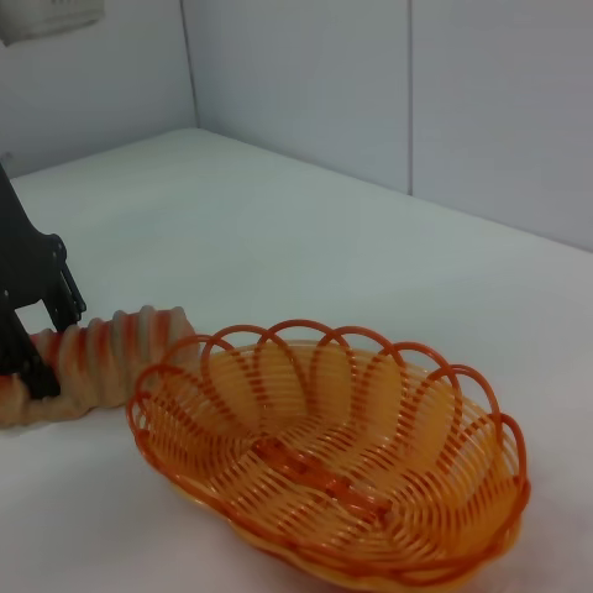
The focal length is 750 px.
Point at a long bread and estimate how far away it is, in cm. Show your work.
Position in the image: (82, 365)
Endpoints: (67, 330), (88, 413)
Apparent size = √((88 − 67)² + (413 − 330)²) = 86 px
Real size ≈ 5.0 cm
Depth = focal length × real size / apparent size = 750 × 5.0 / 86 = 43.6 cm
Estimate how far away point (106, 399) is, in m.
0.435
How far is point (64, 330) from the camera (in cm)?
45.6
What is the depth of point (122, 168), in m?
0.868
